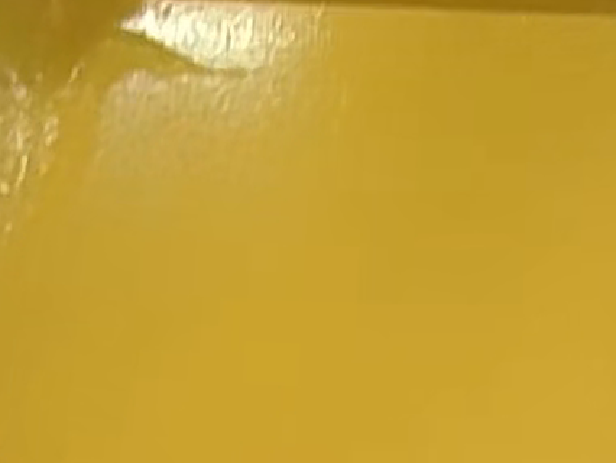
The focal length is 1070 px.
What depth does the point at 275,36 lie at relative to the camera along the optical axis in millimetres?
429

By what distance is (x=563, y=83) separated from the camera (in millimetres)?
443

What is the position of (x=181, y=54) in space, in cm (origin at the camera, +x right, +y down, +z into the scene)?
(-5.0, -7.1, 42.7)

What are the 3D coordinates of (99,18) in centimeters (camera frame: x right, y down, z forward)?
(-8.3, -8.5, 42.5)

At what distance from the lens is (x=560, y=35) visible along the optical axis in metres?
0.441

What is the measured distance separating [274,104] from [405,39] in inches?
2.41

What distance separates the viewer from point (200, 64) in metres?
0.427

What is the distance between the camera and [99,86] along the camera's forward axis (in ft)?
1.392

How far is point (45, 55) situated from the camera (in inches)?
16.62

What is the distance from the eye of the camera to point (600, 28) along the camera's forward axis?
17.36 inches

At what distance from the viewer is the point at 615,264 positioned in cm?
45.4

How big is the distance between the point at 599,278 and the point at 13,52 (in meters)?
0.260

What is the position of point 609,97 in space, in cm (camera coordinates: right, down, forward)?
(12.6, -5.6, 44.3)

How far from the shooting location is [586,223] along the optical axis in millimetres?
454
